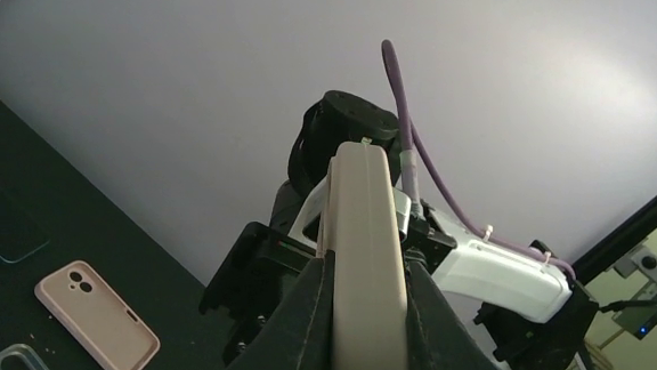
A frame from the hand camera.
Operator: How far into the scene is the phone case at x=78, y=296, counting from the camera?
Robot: 52.6 cm.
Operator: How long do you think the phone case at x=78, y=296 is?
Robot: 15.3 cm.
